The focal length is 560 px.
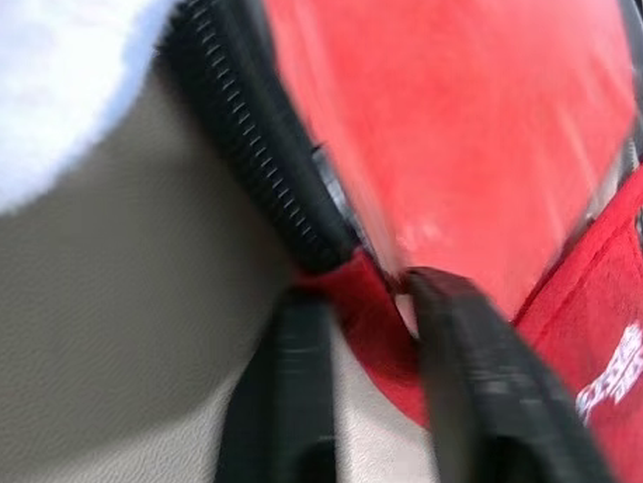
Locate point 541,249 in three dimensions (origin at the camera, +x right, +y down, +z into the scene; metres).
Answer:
(0.053, 0.002, 0.134)

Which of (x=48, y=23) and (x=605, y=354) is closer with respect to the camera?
(x=48, y=23)

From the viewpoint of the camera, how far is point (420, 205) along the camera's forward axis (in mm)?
108

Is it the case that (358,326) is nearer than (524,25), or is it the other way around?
(358,326)

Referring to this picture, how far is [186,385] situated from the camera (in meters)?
0.093

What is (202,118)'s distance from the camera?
3.01 inches

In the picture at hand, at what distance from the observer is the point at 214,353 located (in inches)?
3.73

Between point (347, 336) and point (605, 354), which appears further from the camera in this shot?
point (605, 354)

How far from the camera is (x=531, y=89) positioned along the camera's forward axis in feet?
0.427

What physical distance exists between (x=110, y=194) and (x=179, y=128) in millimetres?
15

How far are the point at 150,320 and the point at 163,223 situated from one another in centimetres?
1.6

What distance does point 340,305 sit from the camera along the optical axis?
0.302 feet

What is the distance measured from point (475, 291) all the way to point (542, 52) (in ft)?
0.255

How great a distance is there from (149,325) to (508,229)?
8.1 centimetres

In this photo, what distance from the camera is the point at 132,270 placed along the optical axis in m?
0.085

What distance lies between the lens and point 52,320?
79 millimetres

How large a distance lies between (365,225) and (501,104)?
50mm

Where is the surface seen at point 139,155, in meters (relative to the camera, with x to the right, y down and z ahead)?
(-0.027, -0.013, 0.083)

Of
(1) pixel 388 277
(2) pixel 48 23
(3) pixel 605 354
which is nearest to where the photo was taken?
(2) pixel 48 23

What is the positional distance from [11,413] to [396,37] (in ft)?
0.291

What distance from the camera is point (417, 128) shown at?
0.107m

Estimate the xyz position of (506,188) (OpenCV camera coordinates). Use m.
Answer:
(0.042, -0.012, 0.125)

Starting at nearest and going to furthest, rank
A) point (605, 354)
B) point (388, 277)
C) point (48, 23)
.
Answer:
1. point (48, 23)
2. point (388, 277)
3. point (605, 354)
